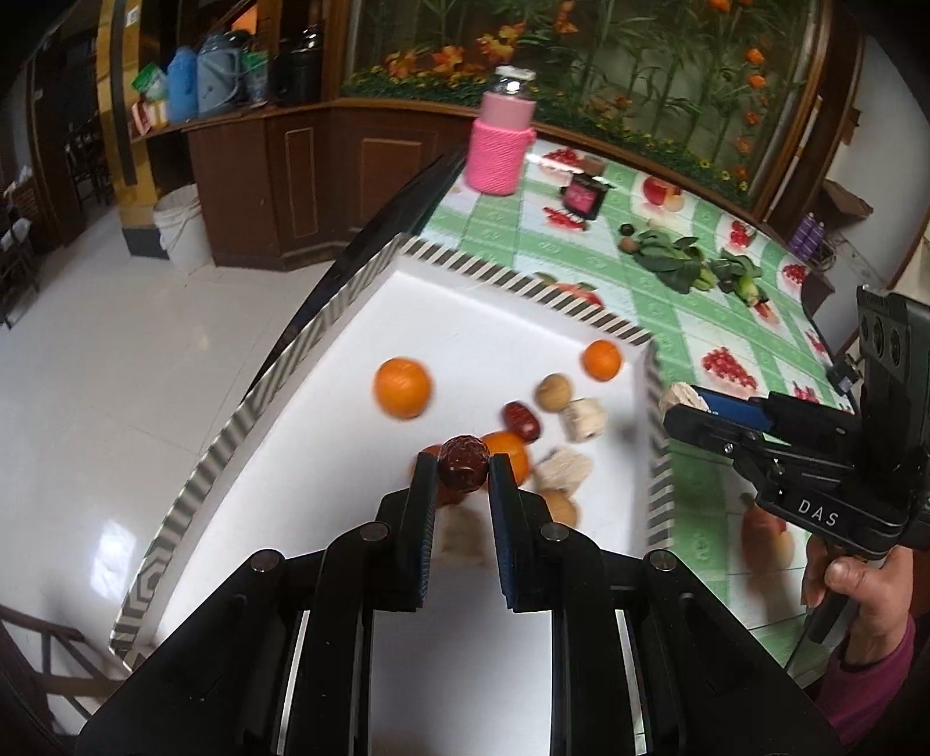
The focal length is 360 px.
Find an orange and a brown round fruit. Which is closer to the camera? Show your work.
Orange: at (401, 387), depth ≈ 18.9 cm
Brown round fruit: at (553, 395), depth ≈ 21.9 cm
Compare the depths: 18.9 < 21.9
Closer: orange
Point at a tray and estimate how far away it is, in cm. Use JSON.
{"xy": [460, 670], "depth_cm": 12.7}
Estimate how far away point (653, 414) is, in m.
0.219
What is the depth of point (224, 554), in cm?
13.3
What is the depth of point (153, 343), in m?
1.057
